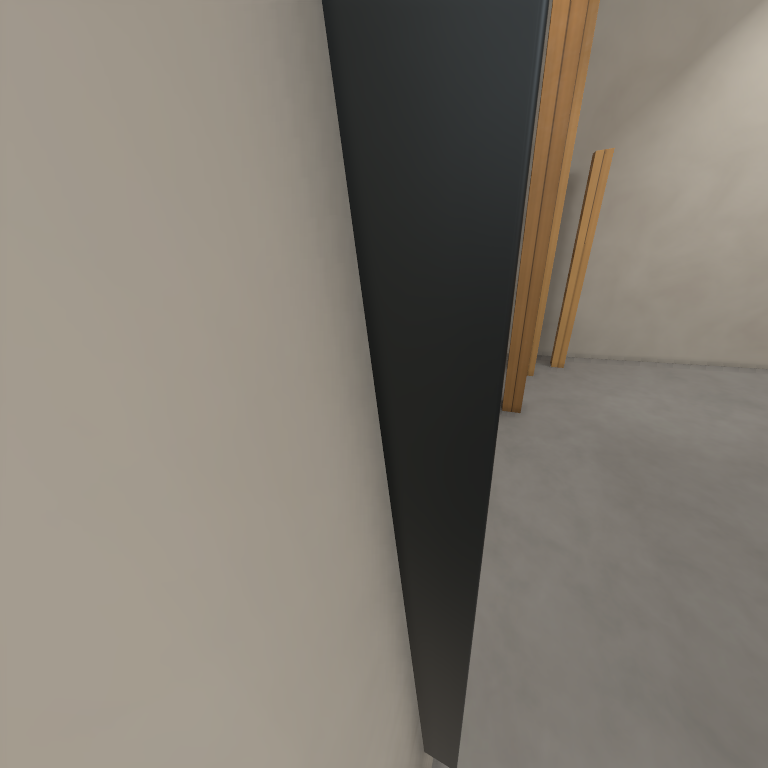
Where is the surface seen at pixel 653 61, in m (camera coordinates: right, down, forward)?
(1.319, -1.578, 1.382)

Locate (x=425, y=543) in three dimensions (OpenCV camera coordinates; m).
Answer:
(0.024, 0.092, 0.162)

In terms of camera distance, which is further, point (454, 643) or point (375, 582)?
point (454, 643)

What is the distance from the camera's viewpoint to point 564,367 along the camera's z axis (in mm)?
2047

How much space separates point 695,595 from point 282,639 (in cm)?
131.0

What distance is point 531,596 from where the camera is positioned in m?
0.859

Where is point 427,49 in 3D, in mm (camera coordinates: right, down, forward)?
(10, -77, 65)

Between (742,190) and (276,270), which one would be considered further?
(742,190)

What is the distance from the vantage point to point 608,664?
28.24 inches

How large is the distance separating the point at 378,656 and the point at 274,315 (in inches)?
8.07

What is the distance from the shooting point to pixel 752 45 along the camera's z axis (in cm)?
126.2

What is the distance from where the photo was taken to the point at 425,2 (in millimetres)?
61

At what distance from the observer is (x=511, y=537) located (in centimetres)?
102.1

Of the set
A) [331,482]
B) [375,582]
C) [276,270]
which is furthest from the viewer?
[375,582]

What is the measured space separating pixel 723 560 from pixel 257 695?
145.4cm

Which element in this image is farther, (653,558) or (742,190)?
(742,190)

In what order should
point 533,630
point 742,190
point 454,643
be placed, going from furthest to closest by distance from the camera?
point 742,190 → point 533,630 → point 454,643

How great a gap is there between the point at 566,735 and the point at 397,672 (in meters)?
0.801

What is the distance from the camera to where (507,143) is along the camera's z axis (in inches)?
2.65

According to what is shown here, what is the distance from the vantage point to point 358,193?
0.280 ft

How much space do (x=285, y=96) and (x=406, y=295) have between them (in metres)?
0.055

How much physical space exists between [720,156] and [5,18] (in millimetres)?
2521

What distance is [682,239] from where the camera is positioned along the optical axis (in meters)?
1.638
